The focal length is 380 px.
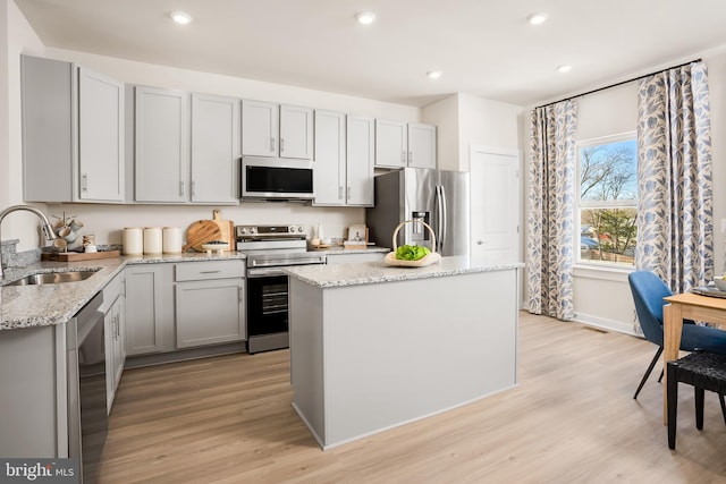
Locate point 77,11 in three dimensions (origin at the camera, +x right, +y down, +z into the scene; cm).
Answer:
(-204, -165, 276)

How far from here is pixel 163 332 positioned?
323 centimetres

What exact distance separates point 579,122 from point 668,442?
11.8 ft

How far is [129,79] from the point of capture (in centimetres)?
362

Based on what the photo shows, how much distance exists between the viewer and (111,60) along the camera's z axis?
356cm

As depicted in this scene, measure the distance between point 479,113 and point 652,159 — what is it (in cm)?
187

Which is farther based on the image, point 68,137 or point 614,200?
point 614,200

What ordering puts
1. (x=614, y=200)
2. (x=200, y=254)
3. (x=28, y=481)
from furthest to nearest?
(x=614, y=200) → (x=200, y=254) → (x=28, y=481)

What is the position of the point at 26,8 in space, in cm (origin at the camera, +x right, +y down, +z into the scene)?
(-237, -164, 271)

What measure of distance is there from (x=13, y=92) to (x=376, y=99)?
3.42 m

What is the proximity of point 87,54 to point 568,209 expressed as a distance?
16.9ft

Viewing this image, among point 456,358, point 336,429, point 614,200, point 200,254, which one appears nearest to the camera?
point 336,429

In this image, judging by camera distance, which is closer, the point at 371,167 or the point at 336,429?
the point at 336,429

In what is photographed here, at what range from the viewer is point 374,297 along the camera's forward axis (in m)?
2.11

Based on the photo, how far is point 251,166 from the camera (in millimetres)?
3791

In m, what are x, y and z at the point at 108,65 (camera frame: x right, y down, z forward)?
(-2.35, -1.63, 3.55)

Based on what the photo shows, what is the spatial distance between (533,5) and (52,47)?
12.9ft

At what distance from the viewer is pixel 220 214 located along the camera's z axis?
13.1ft

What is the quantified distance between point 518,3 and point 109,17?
2961 mm

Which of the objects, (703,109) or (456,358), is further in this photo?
(703,109)

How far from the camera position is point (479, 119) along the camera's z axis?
473 centimetres

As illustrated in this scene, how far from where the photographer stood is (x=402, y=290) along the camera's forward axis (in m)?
2.20

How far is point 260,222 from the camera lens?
13.7 ft
